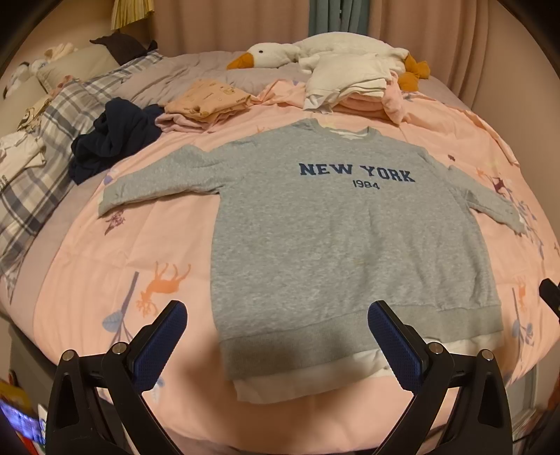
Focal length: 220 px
Straight-line distance, the surface at (170, 326) to the surface at (286, 197): 0.252 m.
The surface at (277, 139) is more remote from the camera than the surface at (227, 257) by 0.155 m.
In camera coordinates, the surface at (351, 102) has a depth of 0.477 m.
Measured from the camera, the surface at (326, 413) is 0.147 m away.
The surface at (336, 177) lies at roughly 0.337 m from the camera.
Measured point to point, the surface at (277, 139) and the surface at (336, 177) are 0.155 m apart.
